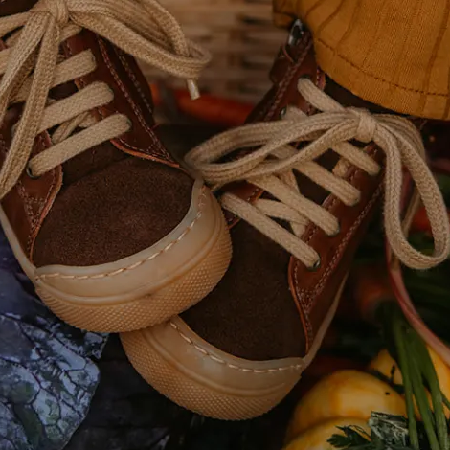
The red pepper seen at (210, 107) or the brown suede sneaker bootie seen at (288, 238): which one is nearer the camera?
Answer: brown suede sneaker bootie
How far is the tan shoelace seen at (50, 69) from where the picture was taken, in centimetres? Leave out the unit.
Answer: 59.8
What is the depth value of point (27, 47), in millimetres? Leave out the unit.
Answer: 595
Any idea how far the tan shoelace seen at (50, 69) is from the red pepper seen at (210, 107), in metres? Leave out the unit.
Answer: 0.160
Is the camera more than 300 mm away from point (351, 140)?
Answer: yes
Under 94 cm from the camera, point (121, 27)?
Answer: yes
